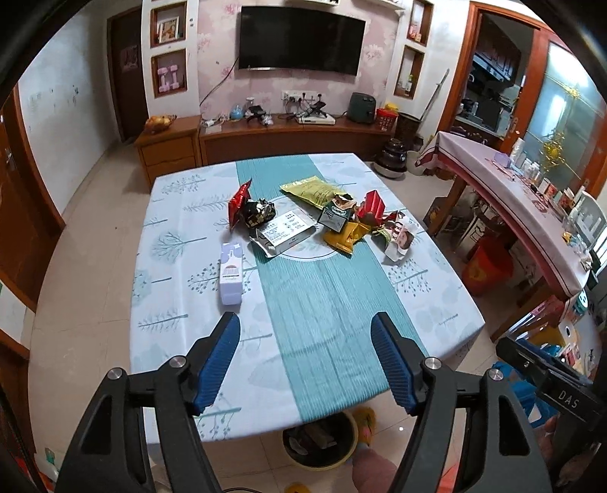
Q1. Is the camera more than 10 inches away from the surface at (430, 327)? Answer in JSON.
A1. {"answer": true}

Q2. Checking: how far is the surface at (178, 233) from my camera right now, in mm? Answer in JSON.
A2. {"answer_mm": 435}

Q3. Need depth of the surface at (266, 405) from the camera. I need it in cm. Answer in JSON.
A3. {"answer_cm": 26.1}

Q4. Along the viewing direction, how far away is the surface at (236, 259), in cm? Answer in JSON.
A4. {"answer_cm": 36.7}

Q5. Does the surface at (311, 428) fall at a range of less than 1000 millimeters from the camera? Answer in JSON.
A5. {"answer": true}

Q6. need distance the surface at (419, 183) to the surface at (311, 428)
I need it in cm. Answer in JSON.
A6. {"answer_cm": 220.9}

